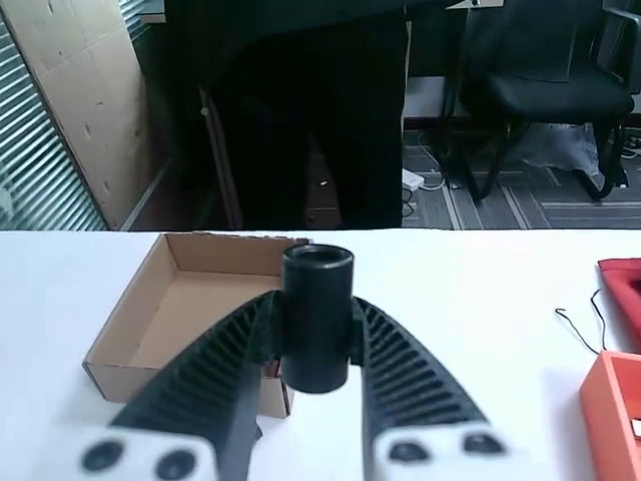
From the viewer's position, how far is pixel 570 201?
1.548 metres

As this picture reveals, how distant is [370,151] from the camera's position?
0.901m

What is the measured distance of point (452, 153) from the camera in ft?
5.876

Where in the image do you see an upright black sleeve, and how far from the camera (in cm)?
(317, 286), 11.7 cm

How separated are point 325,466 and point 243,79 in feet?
2.186

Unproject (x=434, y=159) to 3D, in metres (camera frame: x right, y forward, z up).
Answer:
(0.416, 1.794, 0.321)

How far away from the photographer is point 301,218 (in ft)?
3.368

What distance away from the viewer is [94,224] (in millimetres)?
1115

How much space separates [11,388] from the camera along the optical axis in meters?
0.368

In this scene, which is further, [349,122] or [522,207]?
[522,207]

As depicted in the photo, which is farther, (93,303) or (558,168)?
(558,168)

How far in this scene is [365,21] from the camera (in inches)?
28.96

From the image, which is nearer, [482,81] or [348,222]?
[348,222]

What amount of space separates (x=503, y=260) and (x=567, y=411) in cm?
16.3

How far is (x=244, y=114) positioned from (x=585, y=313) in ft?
2.130

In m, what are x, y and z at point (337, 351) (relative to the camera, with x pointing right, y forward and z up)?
(0.002, 0.126, -0.031)

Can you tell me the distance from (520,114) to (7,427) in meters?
1.414

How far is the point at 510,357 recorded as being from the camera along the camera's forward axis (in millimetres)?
371
